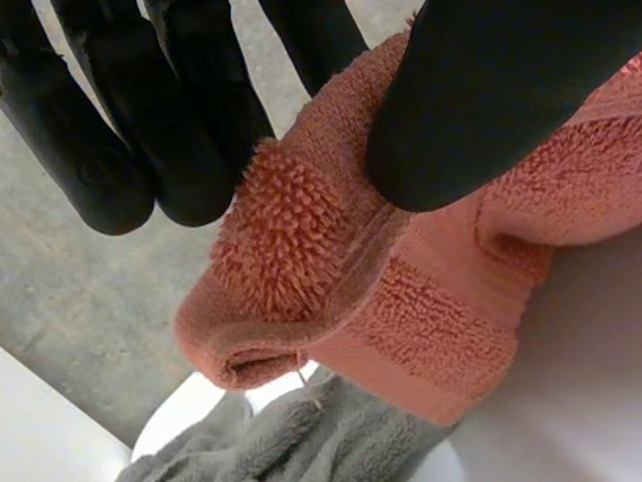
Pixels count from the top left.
Range to point [7, 168], in centimetres? Reply in plain English. -> 53.2 cm, roughly.
How far does point [82, 416] lie from the point of view of this shot, in centimetres? Reply in plain English. -> About 57.3 cm.
What's the z-distance of point [564, 292] from the camera, in centimetres? Reply in plain English. -> Depth: 30.7 cm.
Which sits further from the lens, point [550, 421] or point [41, 297]? Reply in plain English. -> Point [41, 297] is more distant.
closer one? point [561, 277] / point [639, 350]
Reply in plain English. -> That would be point [639, 350].
